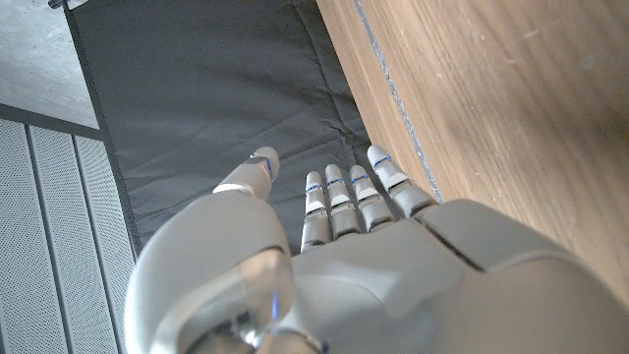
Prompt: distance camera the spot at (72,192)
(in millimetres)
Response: approx. 1188 millimetres

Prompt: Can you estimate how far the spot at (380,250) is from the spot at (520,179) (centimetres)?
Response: approx. 14.0 centimetres

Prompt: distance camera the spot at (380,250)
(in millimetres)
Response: approx. 64 millimetres

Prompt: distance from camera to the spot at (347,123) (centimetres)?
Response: approx. 58.3 centimetres

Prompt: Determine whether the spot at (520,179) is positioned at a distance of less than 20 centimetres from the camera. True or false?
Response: true

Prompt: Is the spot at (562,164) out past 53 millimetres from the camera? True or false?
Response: true

